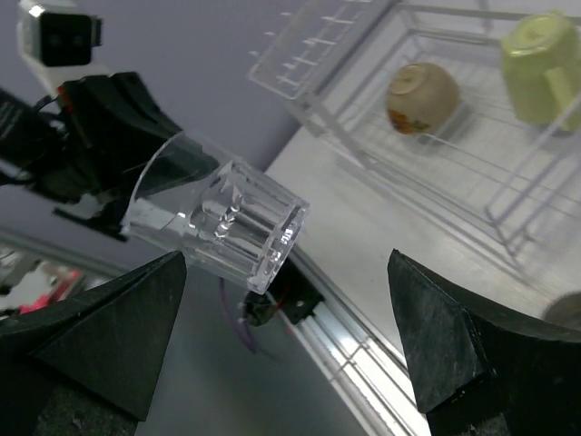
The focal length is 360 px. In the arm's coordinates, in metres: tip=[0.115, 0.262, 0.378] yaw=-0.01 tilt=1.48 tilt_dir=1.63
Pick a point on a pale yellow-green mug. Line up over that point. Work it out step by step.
Pale yellow-green mug: pixel (541, 54)
Spot straight below the gripper: (497, 377)
Offset right in the picture: about 0.153 m
Offset up in the picture: about 0.280 m
Picture right, in the arm's axes = (cos(yaw), sin(yaw)) = (cos(-0.01), sin(-0.01)) = (1.000, -0.010)
Picture up, in the arm's axes = (-sin(yaw), cos(yaw)) = (0.010, 1.000)
Move = offset right * picture right + offset up * picture up = 0.153 * (1.000, -0.010) + 0.280 * (0.010, 1.000) = (0.156, 0.278) m
New position = tip + move = (0.115, 0.262) + (0.156, 0.278) = (0.271, 0.540) m
Length of the move = sqrt(0.156^2 + 0.278^2) = 0.319 m
Lined up before moving (within 0.02 m)? 0.319 >= 0.02, so no
